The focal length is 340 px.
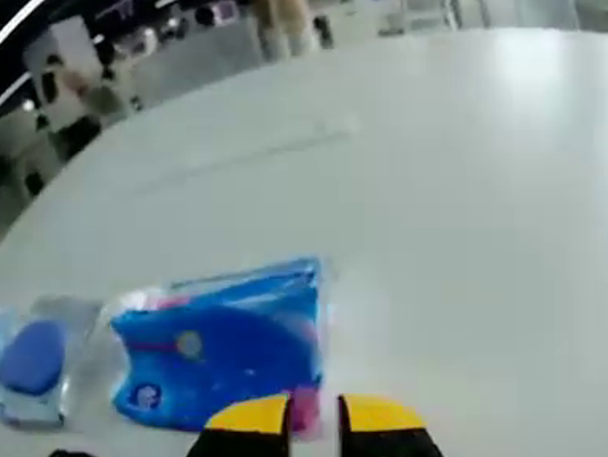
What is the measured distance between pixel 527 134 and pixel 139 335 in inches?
14.41

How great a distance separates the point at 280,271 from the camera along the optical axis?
215mm

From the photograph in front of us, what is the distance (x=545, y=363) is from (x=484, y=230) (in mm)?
100

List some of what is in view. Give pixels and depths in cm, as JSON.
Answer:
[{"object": "blue tissue pack", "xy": [225, 349], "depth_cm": 16.8}, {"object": "pouch", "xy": [34, 362], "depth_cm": 19.6}]

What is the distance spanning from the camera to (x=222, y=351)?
0.169 metres

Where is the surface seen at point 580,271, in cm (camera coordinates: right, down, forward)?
(16.4, 2.3, 15.0)

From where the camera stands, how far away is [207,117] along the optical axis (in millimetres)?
588

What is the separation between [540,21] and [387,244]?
130.1cm

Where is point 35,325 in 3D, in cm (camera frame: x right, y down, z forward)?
(-24.8, 8.6, 22.9)

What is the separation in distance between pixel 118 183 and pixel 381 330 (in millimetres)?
458

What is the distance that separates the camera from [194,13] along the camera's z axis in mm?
2661

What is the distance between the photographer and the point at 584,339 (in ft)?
0.395

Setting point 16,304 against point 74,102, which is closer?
point 16,304

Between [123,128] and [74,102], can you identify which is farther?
[74,102]

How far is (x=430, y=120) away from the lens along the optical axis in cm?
33.7

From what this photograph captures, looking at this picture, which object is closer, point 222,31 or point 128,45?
point 222,31

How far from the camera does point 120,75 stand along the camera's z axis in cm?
235.1

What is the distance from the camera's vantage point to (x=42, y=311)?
25.3cm
